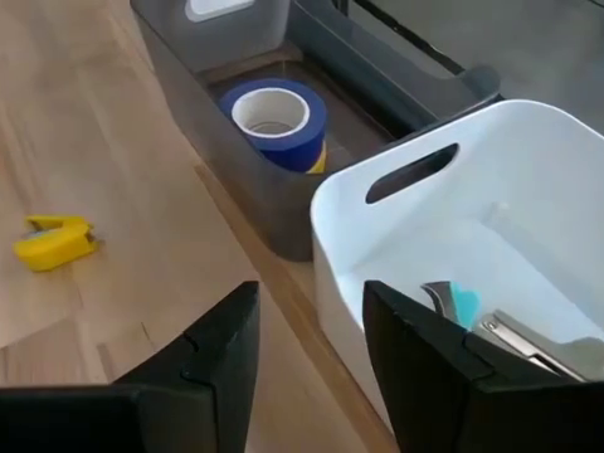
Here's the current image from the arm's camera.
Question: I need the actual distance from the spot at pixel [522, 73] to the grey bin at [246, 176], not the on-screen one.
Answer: about 2168 mm

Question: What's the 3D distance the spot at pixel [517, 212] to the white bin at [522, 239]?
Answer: about 17 mm

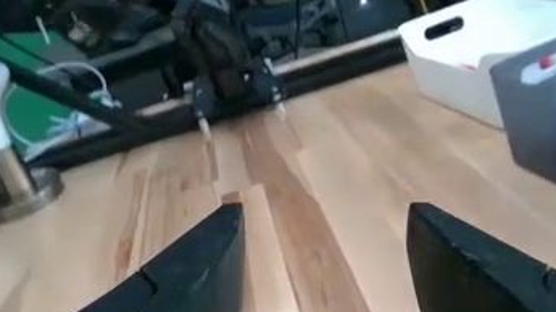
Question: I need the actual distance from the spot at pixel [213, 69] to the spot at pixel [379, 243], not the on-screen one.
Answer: about 406 mm

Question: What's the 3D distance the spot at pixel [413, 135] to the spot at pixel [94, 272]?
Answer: about 333 mm

